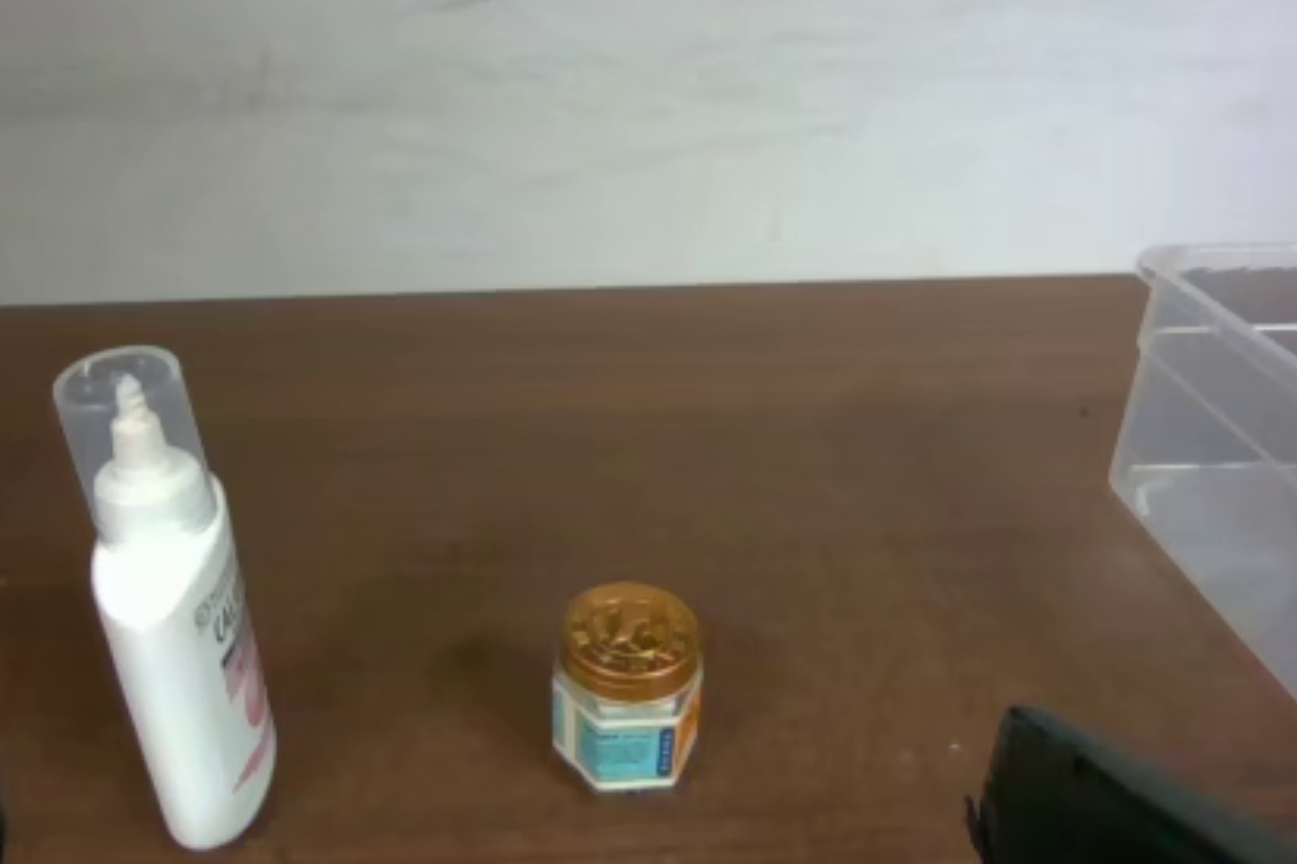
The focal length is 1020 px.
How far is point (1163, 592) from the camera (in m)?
0.368
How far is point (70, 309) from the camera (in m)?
0.631
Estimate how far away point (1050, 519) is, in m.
0.409
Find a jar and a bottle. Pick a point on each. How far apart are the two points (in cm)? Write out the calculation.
Jar: at (632, 667), depth ≈ 27.9 cm
Bottle: at (164, 557), depth ≈ 24.0 cm
Offset across the image ≈ 12.1 cm
Depth offset = 27.9 − 24.0 = 3.9 cm
Straight-line distance = √(offset across the image² + depth offset²) = √(12.1² + 3.9²) = 12.7 cm
